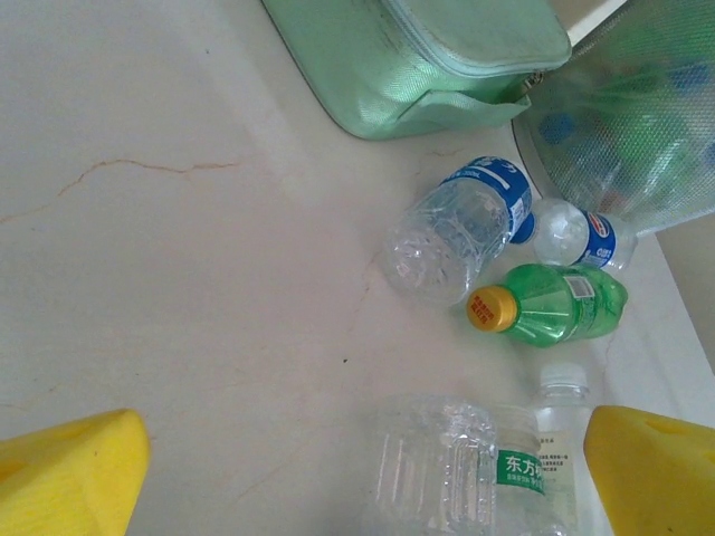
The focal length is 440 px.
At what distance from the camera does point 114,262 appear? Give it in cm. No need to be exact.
About 19 cm
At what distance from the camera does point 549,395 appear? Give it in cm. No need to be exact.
About 34 cm
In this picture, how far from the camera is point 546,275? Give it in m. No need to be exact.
About 0.31 m
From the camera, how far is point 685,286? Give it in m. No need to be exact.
About 0.65 m
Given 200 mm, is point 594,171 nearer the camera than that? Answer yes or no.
No
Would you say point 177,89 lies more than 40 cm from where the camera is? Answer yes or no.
No
